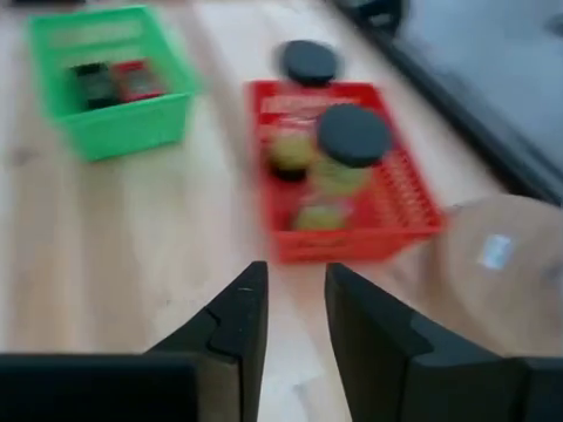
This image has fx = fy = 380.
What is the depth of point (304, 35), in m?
0.479
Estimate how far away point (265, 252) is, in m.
0.277
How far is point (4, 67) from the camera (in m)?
0.384
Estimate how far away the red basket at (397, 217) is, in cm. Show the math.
Real span ≈ 12.1 cm
Edge pixels: (259, 174), (413, 162)
Span in the image = √((413 − 259)² + (174 − 162)²) = 154 px
Distance = focal length × real span ÷ span in the image = 380 × 12.1 ÷ 154 = 29.9 cm
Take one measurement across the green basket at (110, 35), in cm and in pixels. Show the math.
Real span ≈ 11.3 cm
Edge pixels: (40, 93), (187, 65)
Span in the image = √((187 − 40)² + (93 − 65)²) = 150 px
